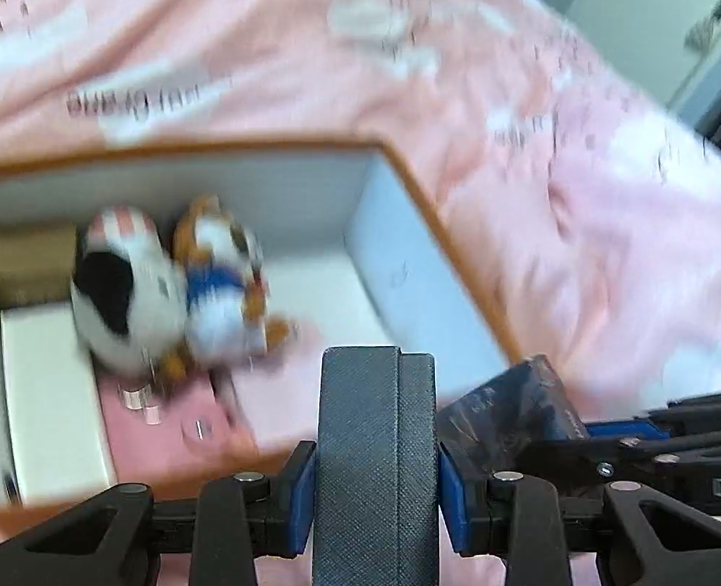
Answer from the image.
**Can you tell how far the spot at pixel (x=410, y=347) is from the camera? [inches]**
16.4 inches or so.

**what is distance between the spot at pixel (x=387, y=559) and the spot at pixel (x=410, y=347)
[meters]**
Roughly 0.305 meters.

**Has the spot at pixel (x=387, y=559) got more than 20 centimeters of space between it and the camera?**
No.

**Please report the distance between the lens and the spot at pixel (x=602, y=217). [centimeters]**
The camera is 48.6 centimeters from the spot at pixel (x=602, y=217).

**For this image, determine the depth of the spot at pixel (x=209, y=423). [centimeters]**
Approximately 31.9 centimeters.

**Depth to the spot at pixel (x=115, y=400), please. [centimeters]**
I'd estimate 30.8 centimeters.

